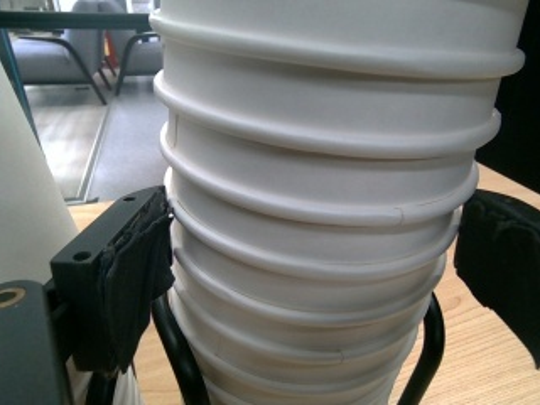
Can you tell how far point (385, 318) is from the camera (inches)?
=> 3.0 in.
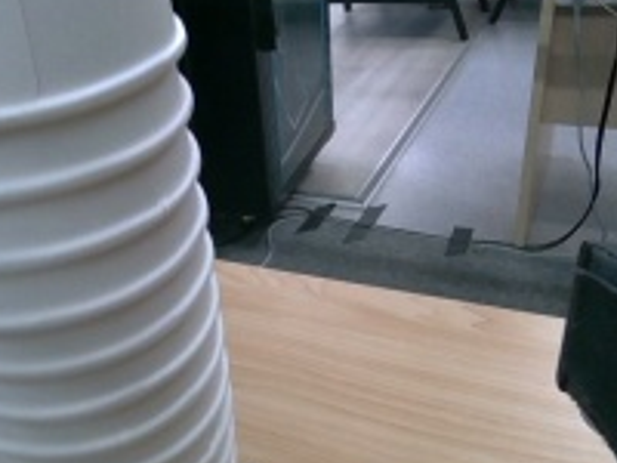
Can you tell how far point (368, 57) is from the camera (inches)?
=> 126.2 in.
